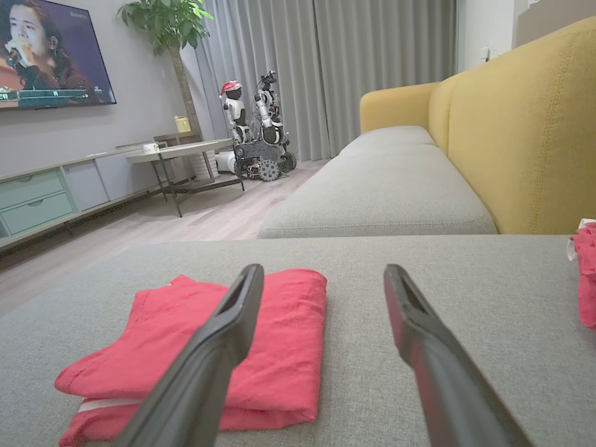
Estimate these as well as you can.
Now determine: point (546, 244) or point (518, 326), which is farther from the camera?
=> Point (546, 244)
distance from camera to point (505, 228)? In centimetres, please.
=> Approximately 61.8cm
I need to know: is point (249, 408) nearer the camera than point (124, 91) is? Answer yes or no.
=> Yes
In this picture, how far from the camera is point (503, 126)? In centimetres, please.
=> Approximately 64.9cm
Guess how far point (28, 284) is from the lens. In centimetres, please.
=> Approximately 157.3cm
